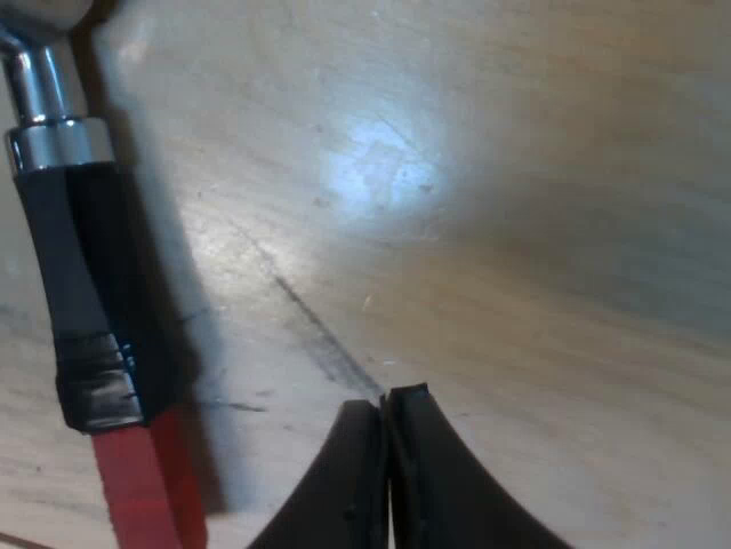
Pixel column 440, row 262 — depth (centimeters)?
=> about 19.2 centimeters
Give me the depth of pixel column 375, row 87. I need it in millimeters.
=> about 183 millimeters
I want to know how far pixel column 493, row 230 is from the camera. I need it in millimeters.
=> about 188 millimeters
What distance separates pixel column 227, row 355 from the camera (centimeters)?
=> about 20.9 centimeters
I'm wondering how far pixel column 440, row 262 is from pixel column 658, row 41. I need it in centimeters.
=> about 7.6 centimeters
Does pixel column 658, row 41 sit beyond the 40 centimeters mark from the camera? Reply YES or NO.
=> NO
